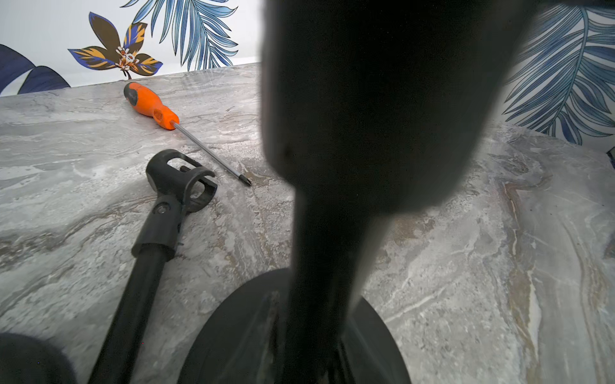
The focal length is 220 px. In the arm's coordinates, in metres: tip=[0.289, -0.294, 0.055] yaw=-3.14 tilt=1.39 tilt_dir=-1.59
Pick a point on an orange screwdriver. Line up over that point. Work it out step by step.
Orange screwdriver: at (142, 98)
Spot straight below the gripper: (303, 302)
Gap right in the image ~ -0.208 m
Gap up in the image ~ 0.236 m
Image right, in the arm's axes = (cos(yaw), sin(yaw)) = (cos(-3.14), sin(-3.14)) = (-1.000, -0.002)
Image up, in the arm's axes = (-sin(yaw), cos(yaw)) = (0.002, -1.000)
Move = gap right * image right + gap up * image up = -0.208 * (-1.000, -0.002) + 0.236 * (0.002, -1.000) = (0.208, -0.236) m
Target = tip + move = (0.289, -0.294) + (0.208, -0.236) = (0.497, -0.530) m
Length of the move = sqrt(0.208**2 + (-0.236)**2) = 0.315 m
Lined up to begin with (within 0.02 m)? 0.315 >= 0.02, so no
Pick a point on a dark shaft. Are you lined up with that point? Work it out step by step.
Dark shaft: at (114, 365)
Spot straight below the gripper: (303, 302)
Gap right in the image ~ -0.084 m
Gap up in the image ~ -0.015 m
Image right, in the arm's axes = (cos(yaw), sin(yaw)) = (cos(-3.14), sin(-3.14)) = (-1.000, -0.002)
Image up, in the arm's axes = (-sin(yaw), cos(yaw)) = (0.002, -1.000)
Move = gap right * image right + gap up * image up = -0.084 * (-1.000, -0.002) + (-0.015) * (0.002, -1.000) = (0.084, 0.015) m
Target = tip + move = (0.289, -0.294) + (0.084, 0.015) = (0.373, -0.279) m
Length of the move = sqrt(0.084**2 + 0.015**2) = 0.085 m
Lined up (within 0.02 m)? 0.085 >= 0.02, so no
